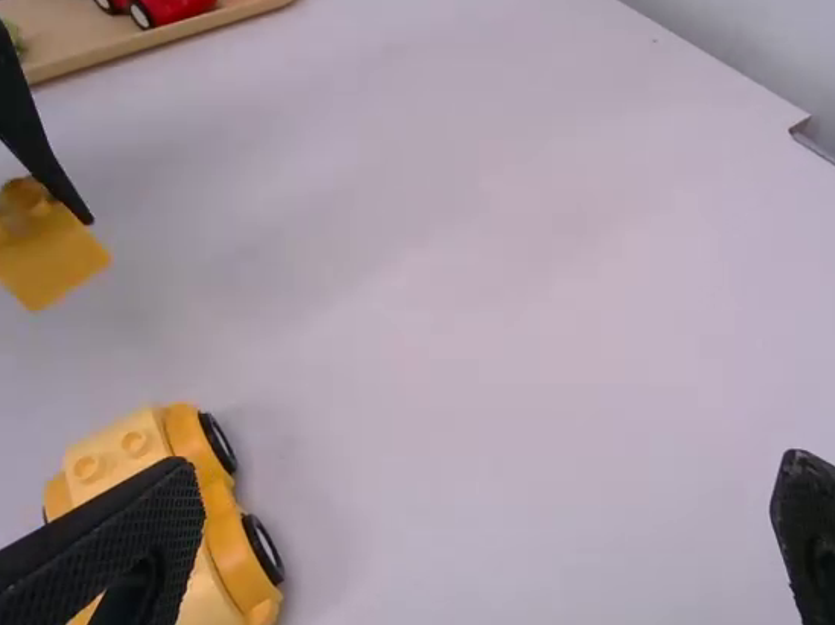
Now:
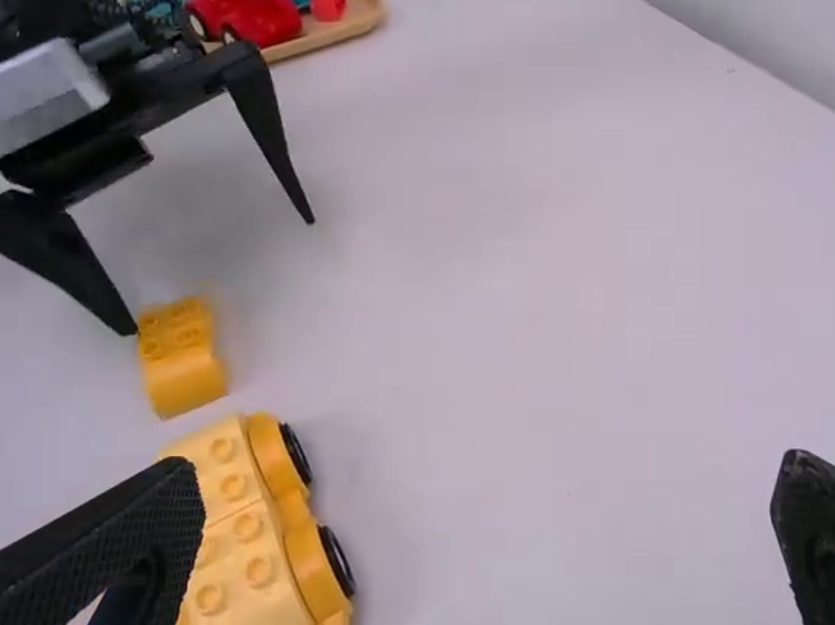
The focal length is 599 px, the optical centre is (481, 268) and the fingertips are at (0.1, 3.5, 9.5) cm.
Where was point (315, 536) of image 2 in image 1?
[238, 524]
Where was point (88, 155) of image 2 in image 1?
out of view
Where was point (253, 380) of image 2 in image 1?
[157, 367]
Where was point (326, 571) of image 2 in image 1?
[251, 560]
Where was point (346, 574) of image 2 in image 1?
[273, 561]
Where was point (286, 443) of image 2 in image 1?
[206, 432]
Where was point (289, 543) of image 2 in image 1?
[210, 534]
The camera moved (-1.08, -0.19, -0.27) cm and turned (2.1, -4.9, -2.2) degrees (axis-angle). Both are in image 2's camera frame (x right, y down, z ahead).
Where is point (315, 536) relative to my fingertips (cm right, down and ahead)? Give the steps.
Same point in image 1: (238, 524)
Lens distortion: small
Without the rotation = (238, 524) rotated by (-2.1, 4.9, 2.2) degrees = (283, 533)
Parallax in x = 283 - 315 = -32 px
Pixels from centre = 283 - 481 = -198 px
Depth = (focal length × move right - pixels from centre × move ahead) / parallax = (599 × (-1.08) - (-198) × (-0.27)) / (-32) = (-646.92 - 53.46) / (-32) = -700.38 / (-32) = 21.9 cm
Right of the camera = (x - centre x) × depth / focal length = (315 - 481) × 21.9 / 599 = -6.1 cm
Down from the camera = (y - centre y) × depth / focal length = (536 - 268) × 21.9 / 599 = 9.8 cm
Offset = (right, down, depth) - fingertips = (-6.1, 9.8, 21.9) - (0.1, 3.5, 9.5) = (-6.2, 6.3, 12.4) cm
Between the fingers? no
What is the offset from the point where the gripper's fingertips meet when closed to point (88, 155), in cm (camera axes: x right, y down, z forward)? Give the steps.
Same point in image 1: out of view, so can't triangulate
Depth ≈ 25.7 cm
Right of the camera ≈ -17.1 cm
Down from the camera ≈ -4.9 cm
Offset = (right, down, depth) - fingertips = (-17.1, -4.9, 25.7) - (0.1, 3.5, 9.5) = (-17.2, -8.4, 16.2) cm
Between the fingers? no
